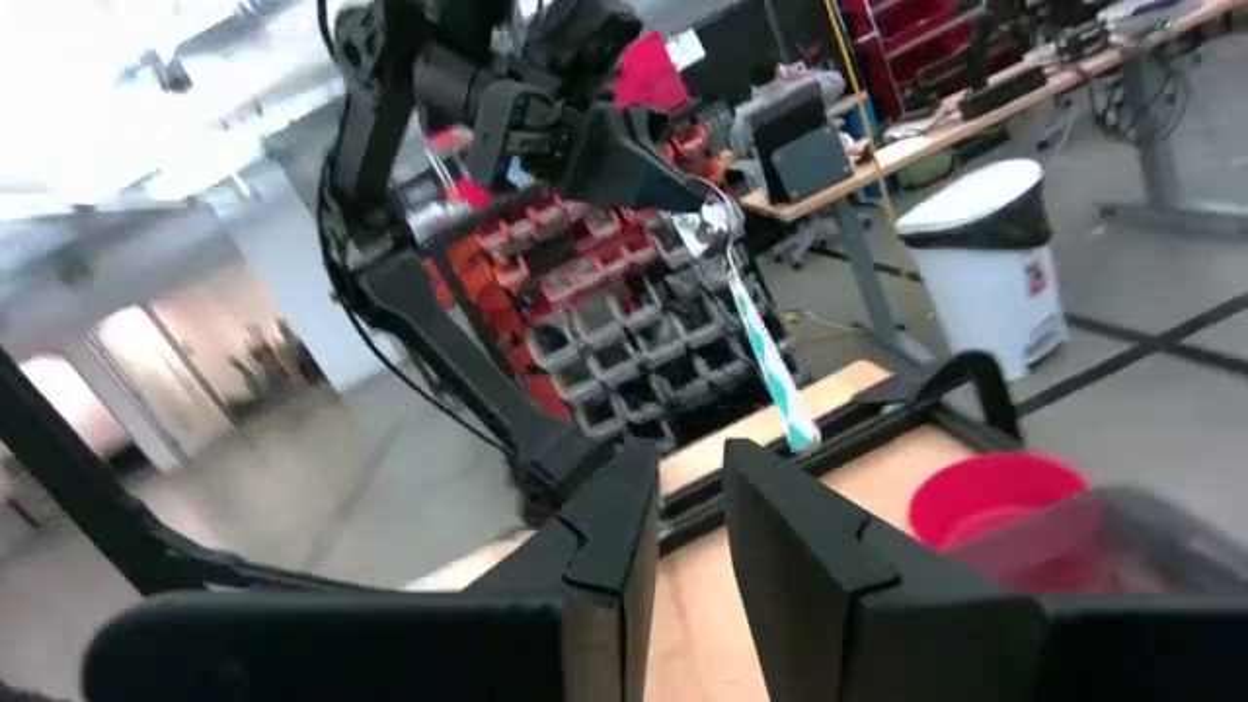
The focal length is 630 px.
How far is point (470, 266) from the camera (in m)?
2.402
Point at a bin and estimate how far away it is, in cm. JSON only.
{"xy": [977, 233], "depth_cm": 185.3}
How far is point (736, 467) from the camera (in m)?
0.095
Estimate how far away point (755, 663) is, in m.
0.470
